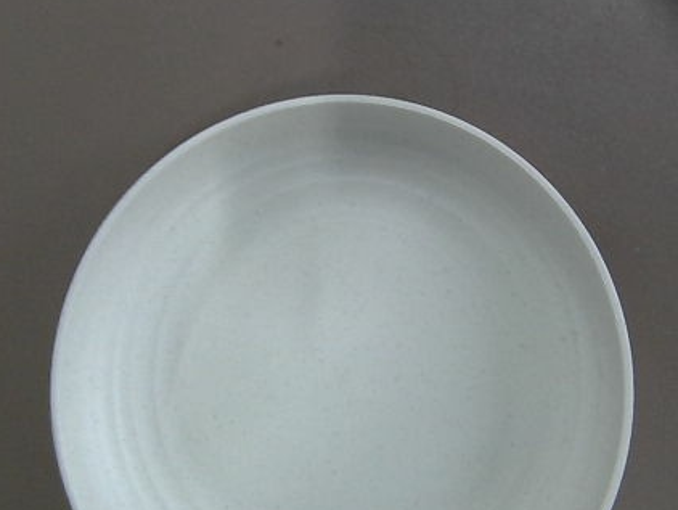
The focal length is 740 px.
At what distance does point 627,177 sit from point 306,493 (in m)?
0.166

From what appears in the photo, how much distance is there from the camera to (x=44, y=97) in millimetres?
311

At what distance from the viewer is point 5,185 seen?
31.2cm

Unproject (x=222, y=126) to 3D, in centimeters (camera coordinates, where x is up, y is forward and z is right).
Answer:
(4.6, 26.9, -4.2)

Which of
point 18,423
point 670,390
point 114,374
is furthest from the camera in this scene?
point 18,423

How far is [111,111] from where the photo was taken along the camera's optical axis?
30.6 cm

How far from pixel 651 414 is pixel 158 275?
188 millimetres

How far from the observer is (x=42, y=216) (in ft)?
1.016

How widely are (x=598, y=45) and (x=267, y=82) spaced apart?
0.129 meters

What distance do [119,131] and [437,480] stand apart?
18.4cm

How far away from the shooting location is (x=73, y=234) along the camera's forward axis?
308 millimetres

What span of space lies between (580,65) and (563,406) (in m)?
0.126

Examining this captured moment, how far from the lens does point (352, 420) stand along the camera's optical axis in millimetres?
280

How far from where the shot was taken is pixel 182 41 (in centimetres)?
30.1

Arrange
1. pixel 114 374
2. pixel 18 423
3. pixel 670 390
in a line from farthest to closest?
1. pixel 18 423
2. pixel 114 374
3. pixel 670 390

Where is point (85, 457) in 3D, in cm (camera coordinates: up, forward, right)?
(-7.2, 27.8, -9.0)

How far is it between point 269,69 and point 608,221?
144 millimetres

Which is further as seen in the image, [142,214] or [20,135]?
[20,135]

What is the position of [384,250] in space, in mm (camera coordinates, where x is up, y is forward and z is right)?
(2, 281, 17)

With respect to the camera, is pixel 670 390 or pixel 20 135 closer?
pixel 670 390

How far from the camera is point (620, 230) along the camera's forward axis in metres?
0.267

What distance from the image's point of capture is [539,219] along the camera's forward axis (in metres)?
0.258

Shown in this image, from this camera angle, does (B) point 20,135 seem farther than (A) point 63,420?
Yes
